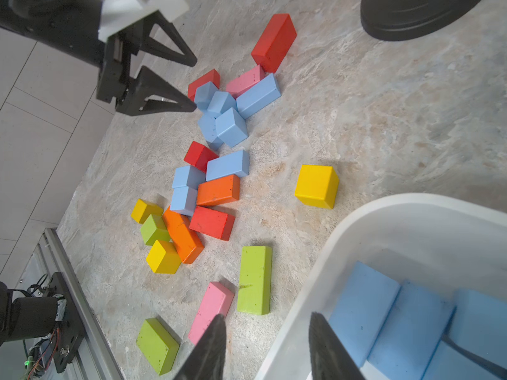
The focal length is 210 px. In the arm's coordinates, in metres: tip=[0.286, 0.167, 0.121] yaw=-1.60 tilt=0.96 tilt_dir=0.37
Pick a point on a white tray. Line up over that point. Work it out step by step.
White tray: pixel (399, 210)
Going straight down, the gripper lands at: (304, 316)
Error right in the image: about 0.062 m
Error up in the image: about 0.056 m
Image right, in the arm's axes = (cos(yaw), sin(yaw)) = (cos(-1.60), sin(-1.60)) = (-0.029, -1.000)
Image up, in the arm's axes = (-sin(yaw), cos(yaw)) = (1.000, -0.029)
Move = error right * image right + error up * image up = 0.062 * (-0.029, -1.000) + 0.056 * (1.000, -0.029) = (0.054, -0.064) m
Target = tip + move = (0.286, 0.167) + (0.054, -0.064) = (0.340, 0.103) m
Length of the move = sqrt(0.054^2 + (-0.064)^2) = 0.084 m
Lined up already (within 0.02 m)? 0.084 >= 0.02, so no
